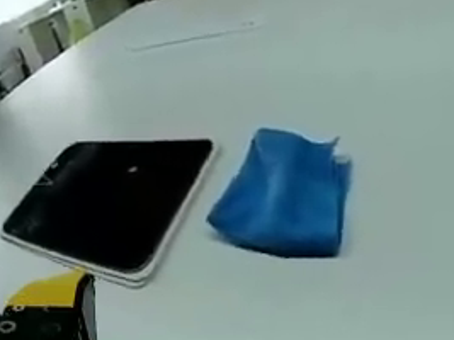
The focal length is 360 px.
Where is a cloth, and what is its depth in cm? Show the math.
Location: (284, 191)
Endpoints: (229, 183), (345, 205)
Size in pixels = sqrt((345 - 229)**2 + (205 - 183)**2) = 118 px
Physical size ~ 9.0 cm
Distance from the camera = focal length * physical size / size in pixels = 360 * 9.0 / 118 = 27.5 cm
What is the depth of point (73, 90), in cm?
62.0
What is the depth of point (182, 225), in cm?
26.4
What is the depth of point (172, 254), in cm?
24.1
